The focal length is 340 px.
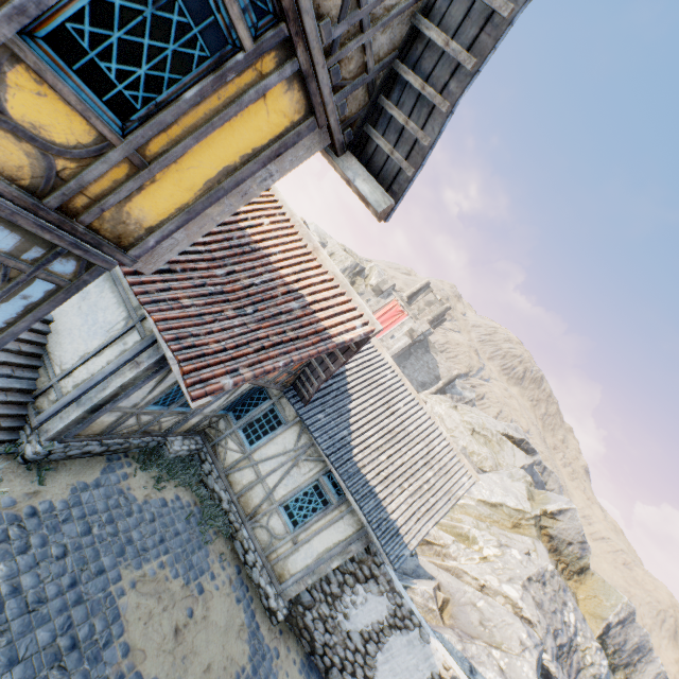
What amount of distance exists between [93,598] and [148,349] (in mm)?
4023

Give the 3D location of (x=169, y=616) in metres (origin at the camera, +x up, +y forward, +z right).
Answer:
(-5.14, 6.29, -3.15)

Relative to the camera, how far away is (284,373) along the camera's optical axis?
8.53 meters

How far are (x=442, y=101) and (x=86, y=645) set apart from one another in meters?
8.60

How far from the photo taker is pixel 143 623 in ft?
19.1

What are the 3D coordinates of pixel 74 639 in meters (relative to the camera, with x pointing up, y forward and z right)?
(-4.30, 4.87, -3.80)

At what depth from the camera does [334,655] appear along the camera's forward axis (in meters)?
8.93

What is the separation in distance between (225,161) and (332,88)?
145cm

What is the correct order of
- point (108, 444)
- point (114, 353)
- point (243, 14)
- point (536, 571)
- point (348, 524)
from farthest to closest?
point (536, 571) > point (348, 524) > point (108, 444) > point (114, 353) > point (243, 14)

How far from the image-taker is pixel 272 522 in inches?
362

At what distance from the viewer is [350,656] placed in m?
8.91

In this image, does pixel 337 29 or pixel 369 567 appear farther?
pixel 369 567

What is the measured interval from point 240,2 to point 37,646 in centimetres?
769

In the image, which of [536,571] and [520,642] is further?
[536,571]

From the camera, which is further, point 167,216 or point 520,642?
point 520,642

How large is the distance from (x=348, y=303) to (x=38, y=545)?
21.5 feet

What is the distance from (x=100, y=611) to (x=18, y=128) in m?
6.66

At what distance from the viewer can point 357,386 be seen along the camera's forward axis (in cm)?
1056

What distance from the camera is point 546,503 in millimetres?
27469

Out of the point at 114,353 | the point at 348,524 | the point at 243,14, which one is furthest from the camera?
the point at 348,524

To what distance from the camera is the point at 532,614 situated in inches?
643

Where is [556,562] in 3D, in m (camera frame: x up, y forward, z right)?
(-16.41, 24.95, 15.95)

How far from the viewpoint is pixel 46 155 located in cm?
285
